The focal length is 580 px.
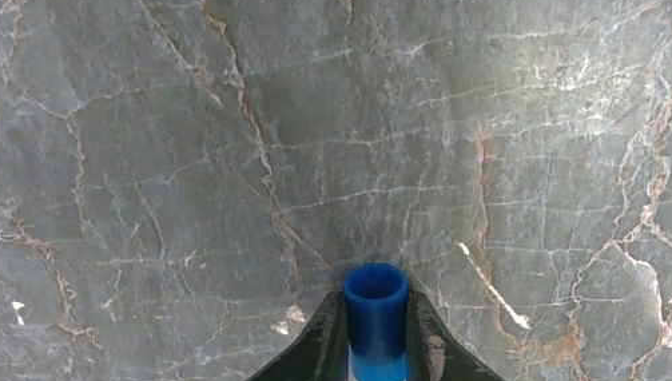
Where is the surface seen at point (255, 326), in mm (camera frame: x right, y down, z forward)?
(-22, 38, 159)

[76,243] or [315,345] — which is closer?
[315,345]

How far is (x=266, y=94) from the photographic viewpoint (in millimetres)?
124

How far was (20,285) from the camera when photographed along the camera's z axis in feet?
0.531

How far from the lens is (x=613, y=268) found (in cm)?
13.4

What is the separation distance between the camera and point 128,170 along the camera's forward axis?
0.452 feet

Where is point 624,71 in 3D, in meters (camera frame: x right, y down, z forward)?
(0.057, -0.023, 0.111)

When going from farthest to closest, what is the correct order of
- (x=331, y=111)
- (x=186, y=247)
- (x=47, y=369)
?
(x=47, y=369)
(x=186, y=247)
(x=331, y=111)

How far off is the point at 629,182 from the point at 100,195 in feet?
0.401

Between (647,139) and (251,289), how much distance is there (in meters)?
0.101

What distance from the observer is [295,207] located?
13.7 cm

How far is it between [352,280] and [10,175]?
85mm

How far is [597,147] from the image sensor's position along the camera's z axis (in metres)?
0.119

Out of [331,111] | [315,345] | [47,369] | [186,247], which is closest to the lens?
[315,345]

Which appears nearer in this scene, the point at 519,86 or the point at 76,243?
the point at 519,86

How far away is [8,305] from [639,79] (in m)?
0.170

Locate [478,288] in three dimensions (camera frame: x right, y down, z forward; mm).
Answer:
(36, 25, 143)

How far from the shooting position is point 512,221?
13.2 centimetres

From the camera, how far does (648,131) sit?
0.381ft

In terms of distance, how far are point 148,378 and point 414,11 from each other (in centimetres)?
13.3

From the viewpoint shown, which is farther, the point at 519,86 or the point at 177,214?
the point at 177,214

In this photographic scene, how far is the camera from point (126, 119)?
0.131 m
